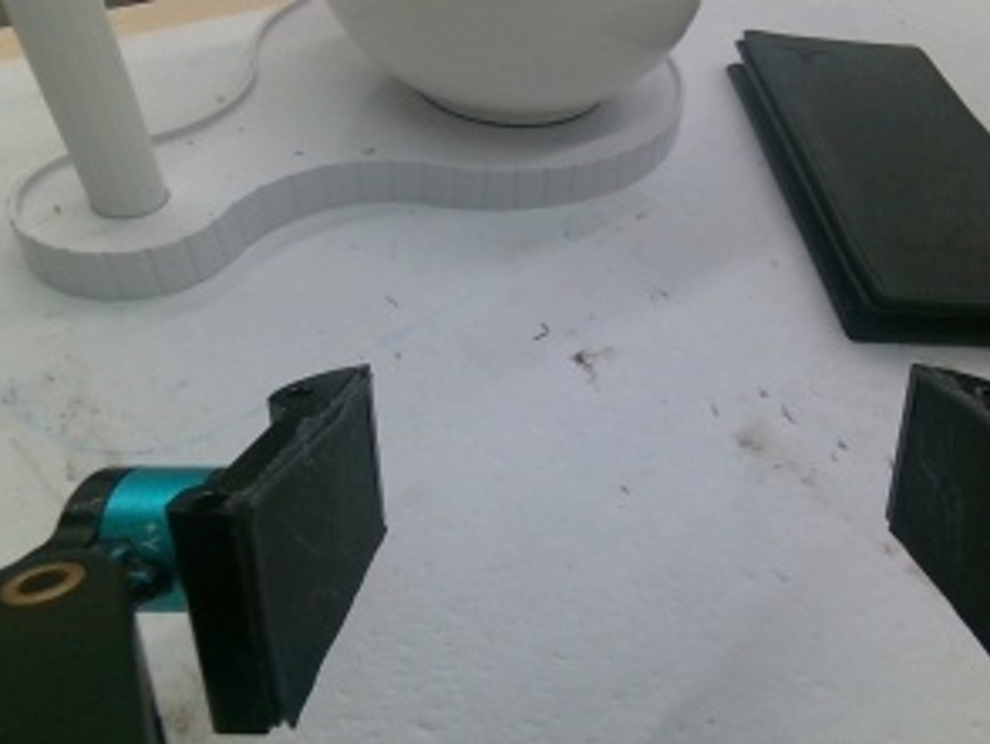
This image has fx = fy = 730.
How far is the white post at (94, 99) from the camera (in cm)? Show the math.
Actual size ≈ 2.0 cm
Endpoints: (56, 116), (130, 84)
Size in the image = √((130 - 56)² + (116 - 84)²) = 81 px
Depth = focal length × actual size / size in the image = 730 × 2.0 / 81 = 18.0 cm
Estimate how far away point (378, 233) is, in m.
0.231
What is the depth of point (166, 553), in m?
0.076
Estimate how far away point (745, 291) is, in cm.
23.6
